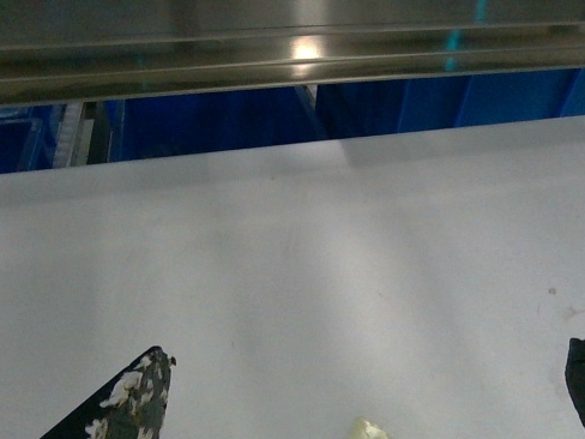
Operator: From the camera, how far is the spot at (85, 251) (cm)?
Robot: Looking through the camera, the spot at (85, 251) is about 32.1 cm away.
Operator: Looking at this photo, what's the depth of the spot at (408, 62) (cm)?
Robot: Along the camera's viewing axis, the spot at (408, 62) is 32.0 cm out.
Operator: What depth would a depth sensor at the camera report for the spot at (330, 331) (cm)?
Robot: The range from the camera to the spot at (330, 331) is 28.7 cm.
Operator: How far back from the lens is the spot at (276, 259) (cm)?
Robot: From the look of it, the spot at (276, 259) is 32.1 cm from the camera.
